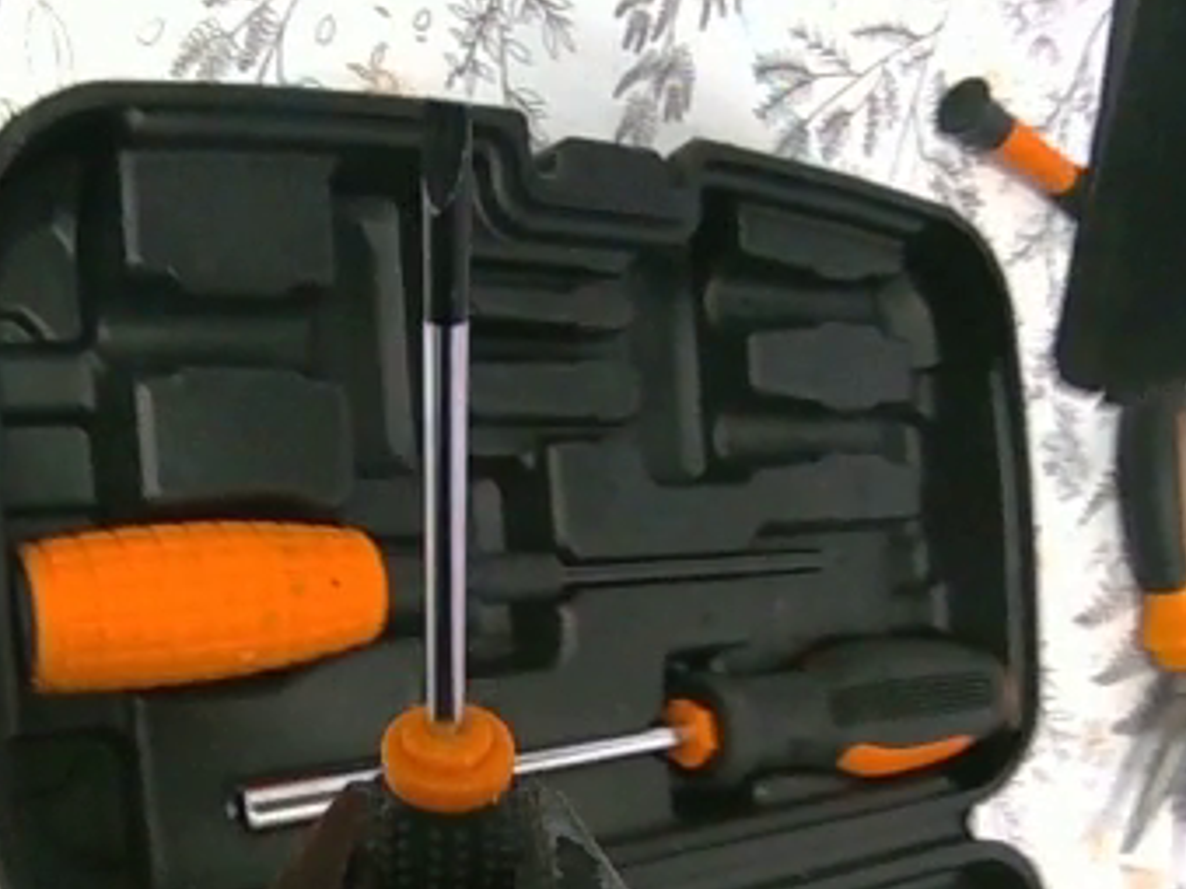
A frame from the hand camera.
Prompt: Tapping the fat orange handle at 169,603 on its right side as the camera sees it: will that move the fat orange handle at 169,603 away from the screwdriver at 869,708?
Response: Yes

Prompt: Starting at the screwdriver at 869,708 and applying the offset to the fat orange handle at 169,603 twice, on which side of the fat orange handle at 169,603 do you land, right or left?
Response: Left

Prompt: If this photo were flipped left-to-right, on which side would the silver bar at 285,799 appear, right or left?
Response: Right

